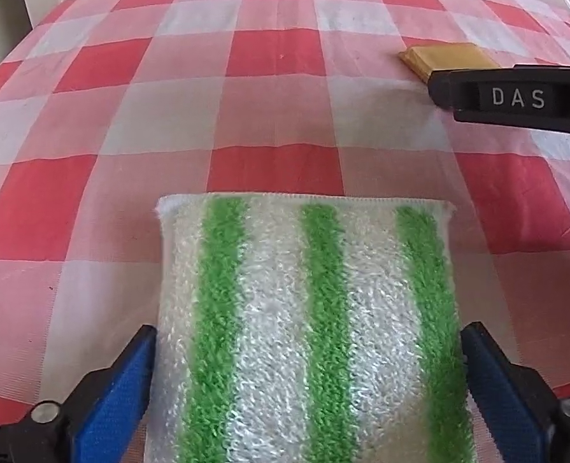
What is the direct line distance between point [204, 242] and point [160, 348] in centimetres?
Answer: 3.4 cm
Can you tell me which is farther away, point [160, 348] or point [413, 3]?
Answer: point [413, 3]
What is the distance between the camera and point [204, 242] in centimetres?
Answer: 11.6 cm
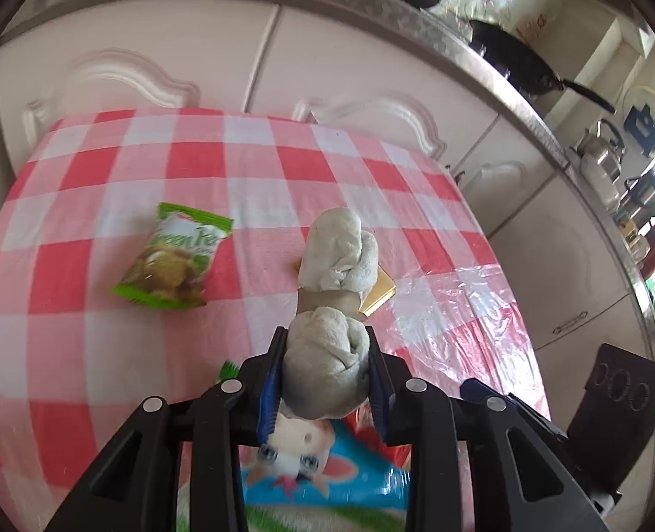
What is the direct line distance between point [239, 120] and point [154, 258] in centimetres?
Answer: 22.0 cm
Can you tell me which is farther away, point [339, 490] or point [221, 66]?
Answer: point [221, 66]
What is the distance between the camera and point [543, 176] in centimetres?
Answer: 57.3 cm
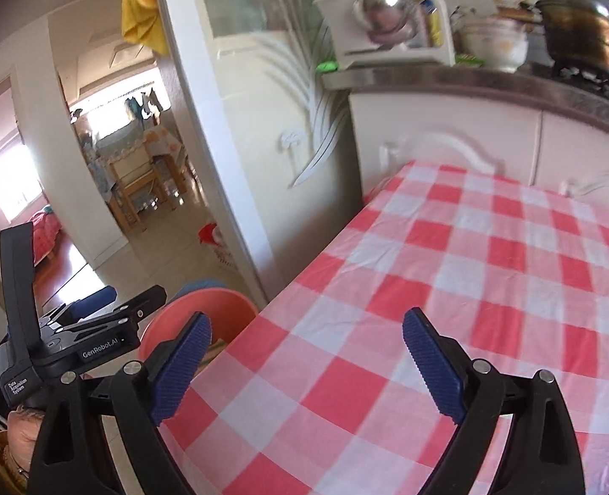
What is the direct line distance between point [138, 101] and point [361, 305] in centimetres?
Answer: 569.8 cm
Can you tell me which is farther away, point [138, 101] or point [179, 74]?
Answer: point [138, 101]
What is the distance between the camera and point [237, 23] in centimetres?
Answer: 34.7 cm
